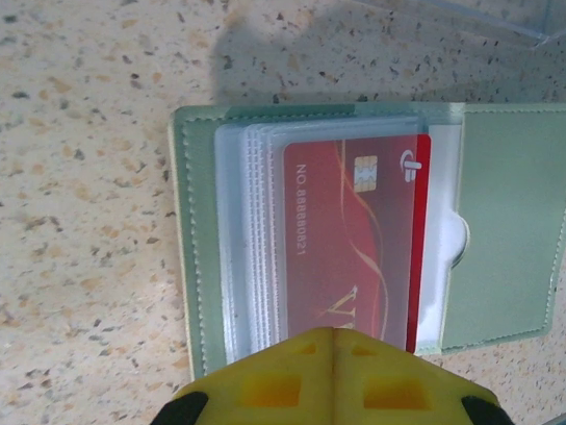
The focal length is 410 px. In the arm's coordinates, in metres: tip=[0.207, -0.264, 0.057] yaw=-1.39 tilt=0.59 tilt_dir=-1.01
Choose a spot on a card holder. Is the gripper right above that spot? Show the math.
Card holder: pixel (515, 234)
Where the gripper would land: (273, 291)
Offset right in the image ~ 0.107 m
Offset up in the image ~ 0.000 m
Image right, in the arm's axes = (cos(yaw), sin(yaw)) = (cos(-1.39), sin(-1.39)) = (0.180, -0.984)
Image up, in the arm's axes = (-sin(yaw), cos(yaw)) = (0.984, 0.180)
Move = offset right * image right + offset up * image up = 0.107 * (0.180, -0.984) + 0.000 * (0.984, 0.180) = (0.019, -0.105) m
Goal = tip + move = (0.207, -0.264) + (0.019, -0.105) = (0.226, -0.369) m
Length of the move = sqrt(0.019**2 + (-0.105)**2) = 0.107 m
Lined up (within 0.02 m)? 0.107 >= 0.02, so no
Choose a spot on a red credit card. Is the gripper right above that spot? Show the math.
Red credit card: pixel (349, 234)
Where the gripper would land: (273, 291)
Offset right in the image ~ 0.025 m
Offset up in the image ~ 0.015 m
Image right, in the arm's axes = (cos(yaw), sin(yaw)) = (cos(-1.39), sin(-1.39)) = (0.180, -0.984)
Image up, in the arm's axes = (-sin(yaw), cos(yaw)) = (0.984, 0.180)
Move = offset right * image right + offset up * image up = 0.025 * (0.180, -0.984) + 0.015 * (0.984, 0.180) = (0.019, -0.022) m
Goal = tip + move = (0.207, -0.264) + (0.019, -0.022) = (0.226, -0.286) m
Length of the move = sqrt(0.019**2 + (-0.022)**2) = 0.029 m
Lined up (within 0.02 m)? 0.029 >= 0.02, so no
